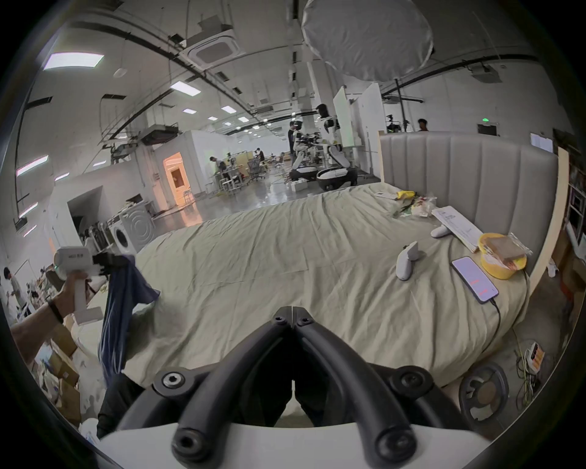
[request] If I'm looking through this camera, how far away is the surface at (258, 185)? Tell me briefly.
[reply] I'd say 5.51 metres.
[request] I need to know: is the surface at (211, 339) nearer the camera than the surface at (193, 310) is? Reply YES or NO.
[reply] YES
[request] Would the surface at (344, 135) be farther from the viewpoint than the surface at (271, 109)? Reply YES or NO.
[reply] NO
